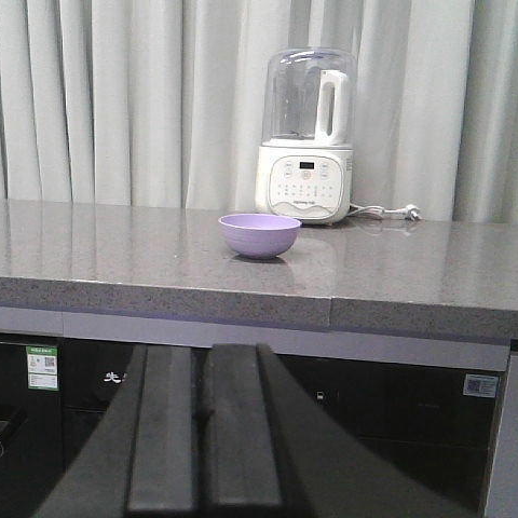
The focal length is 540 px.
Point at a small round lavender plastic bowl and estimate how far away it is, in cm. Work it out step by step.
Location: (260, 233)
Edges: (223, 236), (297, 236)
Size in the image = 297 - 223 = 74 px
Physical size ≈ 11.5 cm
Depth = focal length · physical size / size in the image = 540 · 11.5 / 74 = 83.9 cm
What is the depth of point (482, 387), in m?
0.70
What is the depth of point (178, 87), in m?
1.29
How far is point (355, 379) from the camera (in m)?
0.72
